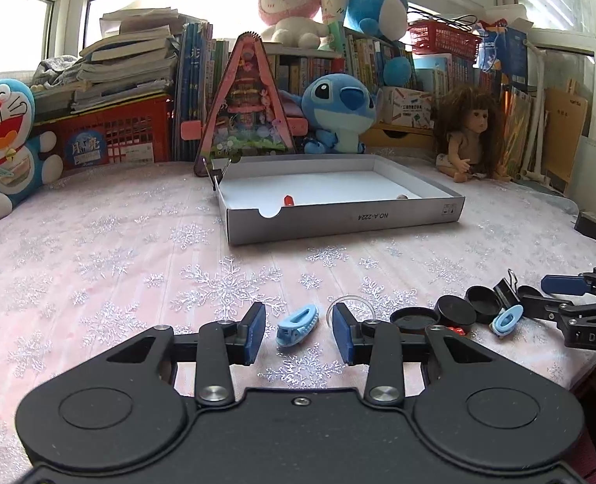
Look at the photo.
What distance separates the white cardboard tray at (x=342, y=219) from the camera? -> The depth is 28.6 cm.
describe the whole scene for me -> a black two-fingered gripper is over a pale pink cloth with silvery snowflakes, with a small light blue clip between its fingertips. a shallow white box sits further back, and some black round pieces and another blue clip are off to the right. behind it all are stacks of books, plush toys, a long-haired doll and a pink triangular toy near bright windows.
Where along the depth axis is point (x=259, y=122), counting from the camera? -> About 47.4 cm.
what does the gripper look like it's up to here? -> probably picking up a small light blue clip
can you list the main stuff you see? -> gripper, blue clips, black round pieces, shallow white box, plush toys, doll, books, red baskets
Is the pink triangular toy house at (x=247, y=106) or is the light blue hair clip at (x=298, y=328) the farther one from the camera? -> It's the pink triangular toy house.
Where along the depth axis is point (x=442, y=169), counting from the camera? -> Roughly 60.2 cm.
